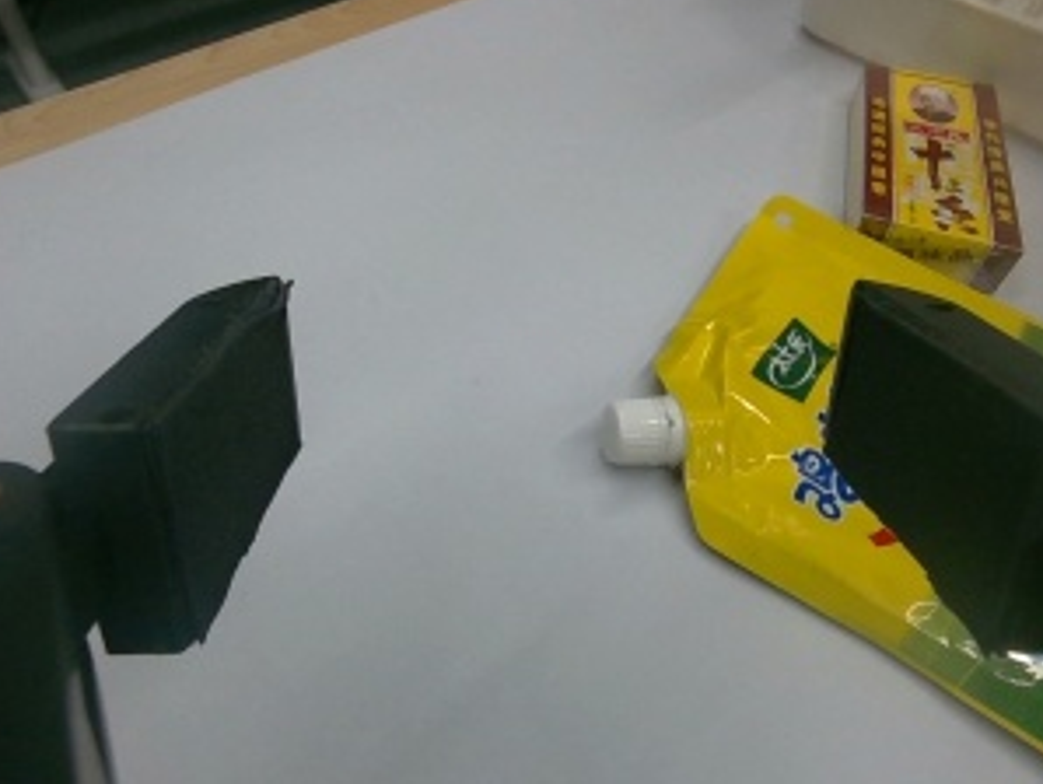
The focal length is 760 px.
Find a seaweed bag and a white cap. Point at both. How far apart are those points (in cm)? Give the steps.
Seaweed bag: at (782, 516), depth ≈ 22.1 cm
White cap: at (645, 432), depth ≈ 22.6 cm
Gap across the image ≈ 4.6 cm
Depth gap = 22.6 − 22.1 = 0.5 cm
Total distance = √(gap across the image² + depth gap²) = √(4.6² + 0.5²) = 4.6 cm
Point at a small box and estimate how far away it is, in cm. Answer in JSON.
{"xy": [932, 204], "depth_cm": 29.4}
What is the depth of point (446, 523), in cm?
22.4
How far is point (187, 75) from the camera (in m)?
0.385
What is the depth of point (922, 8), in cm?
36.1
